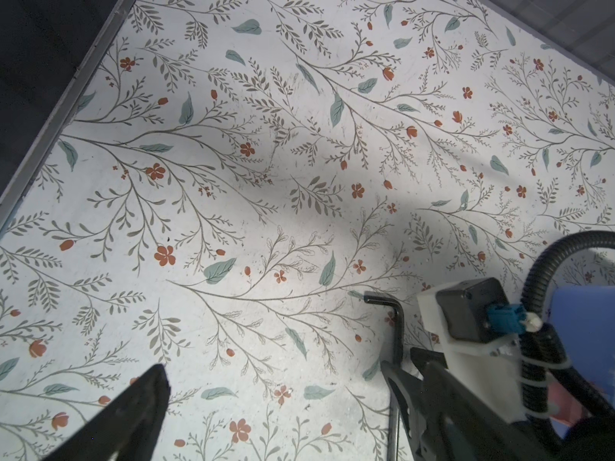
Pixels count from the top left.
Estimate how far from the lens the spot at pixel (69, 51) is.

Approx. 0.259 m

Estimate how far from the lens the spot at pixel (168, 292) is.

Approx. 0.232 m

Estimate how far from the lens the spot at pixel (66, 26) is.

Approx. 0.248 m

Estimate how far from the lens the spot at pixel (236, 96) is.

Approx. 0.274 m

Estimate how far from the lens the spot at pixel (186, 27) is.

Approx. 0.269 m

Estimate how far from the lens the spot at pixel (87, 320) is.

Approx. 0.212 m

